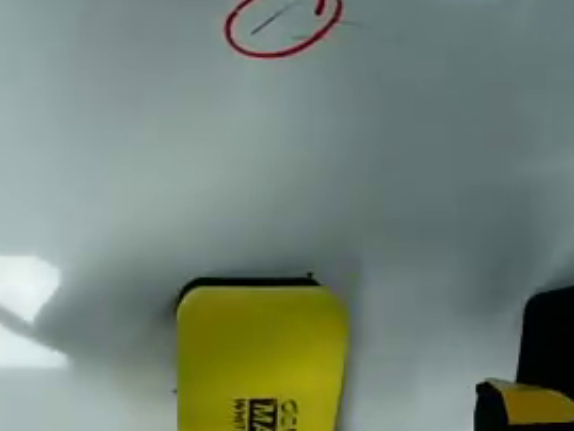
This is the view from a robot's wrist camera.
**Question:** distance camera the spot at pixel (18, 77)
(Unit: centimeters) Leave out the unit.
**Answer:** 13.2

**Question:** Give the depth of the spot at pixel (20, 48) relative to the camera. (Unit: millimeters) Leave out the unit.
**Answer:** 132

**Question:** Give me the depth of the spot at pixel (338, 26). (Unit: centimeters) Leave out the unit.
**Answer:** 15.2

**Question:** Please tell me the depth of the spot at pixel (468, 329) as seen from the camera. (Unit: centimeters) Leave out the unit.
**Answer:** 16.5

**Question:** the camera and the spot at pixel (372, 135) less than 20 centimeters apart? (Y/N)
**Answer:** Y

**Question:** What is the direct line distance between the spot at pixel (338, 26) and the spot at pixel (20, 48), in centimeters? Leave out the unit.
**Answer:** 11.6

